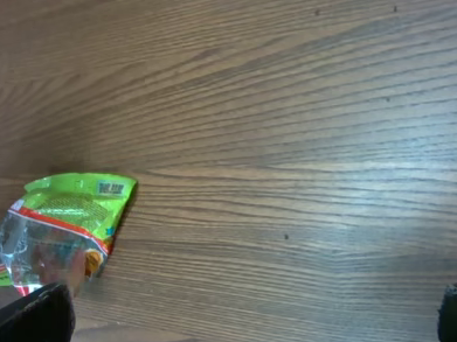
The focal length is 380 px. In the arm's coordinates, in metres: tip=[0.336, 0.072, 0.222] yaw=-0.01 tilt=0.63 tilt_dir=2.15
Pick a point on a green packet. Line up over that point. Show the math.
Green packet: pixel (53, 241)
Going straight down, the gripper lands at: (362, 230)
Gap right in the image ≈ -0.294 m
Gap up in the image ≈ -0.019 m
Image right, in the arm's axes = (cos(yaw), sin(yaw)) = (cos(-0.01), sin(-0.01)) = (1.000, -0.010)
Image up, in the arm's axes = (-sin(yaw), cos(yaw)) = (0.010, 1.000)
Move = gap right × image right + gap up × image up = -0.294 × (1.000, -0.010) + (-0.019) × (0.010, 1.000) = (-0.294, -0.016) m
New position = tip + move = (0.336, 0.072) + (-0.294, -0.016) = (0.042, 0.056) m
Length of the move = √((-0.294)² + (-0.016)²) = 0.294 m
Lined up before the move (within 0.02 m)? 0.294 ≥ 0.02, so no
